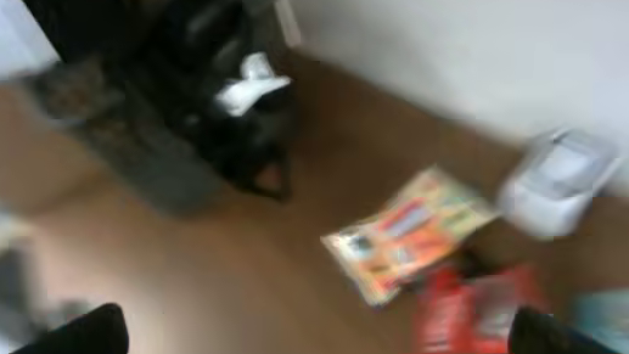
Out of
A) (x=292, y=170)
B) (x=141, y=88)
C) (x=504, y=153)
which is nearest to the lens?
(x=141, y=88)

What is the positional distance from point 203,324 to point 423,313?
318 mm

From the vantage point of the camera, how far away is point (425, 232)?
1.943 feet

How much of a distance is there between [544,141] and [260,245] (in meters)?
0.483

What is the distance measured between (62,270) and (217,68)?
0.567 metres

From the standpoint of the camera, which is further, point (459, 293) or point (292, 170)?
point (292, 170)

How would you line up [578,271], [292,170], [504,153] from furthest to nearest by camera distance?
1. [292,170]
2. [504,153]
3. [578,271]

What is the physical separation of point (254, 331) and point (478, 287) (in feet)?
1.049

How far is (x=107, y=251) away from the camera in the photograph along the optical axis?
72.2 cm

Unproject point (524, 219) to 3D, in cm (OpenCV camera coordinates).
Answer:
(30.7, 6.2, 57.1)

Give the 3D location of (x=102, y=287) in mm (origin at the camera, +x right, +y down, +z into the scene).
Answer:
(-357, 187, 662)

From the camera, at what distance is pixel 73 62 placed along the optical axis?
29.5 centimetres

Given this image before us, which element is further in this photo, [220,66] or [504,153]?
[504,153]

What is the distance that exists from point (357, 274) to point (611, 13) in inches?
17.79

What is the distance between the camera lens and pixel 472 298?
53.1 cm

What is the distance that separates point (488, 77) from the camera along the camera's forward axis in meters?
0.626

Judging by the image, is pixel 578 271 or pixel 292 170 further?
pixel 292 170

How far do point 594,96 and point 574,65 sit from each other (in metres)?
0.049

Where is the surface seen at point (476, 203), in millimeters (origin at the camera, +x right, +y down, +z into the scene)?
(266, 44, 647)

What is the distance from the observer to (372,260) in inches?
22.59

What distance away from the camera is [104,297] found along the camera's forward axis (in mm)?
646

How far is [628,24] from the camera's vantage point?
17.38 inches

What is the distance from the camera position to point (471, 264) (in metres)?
0.570
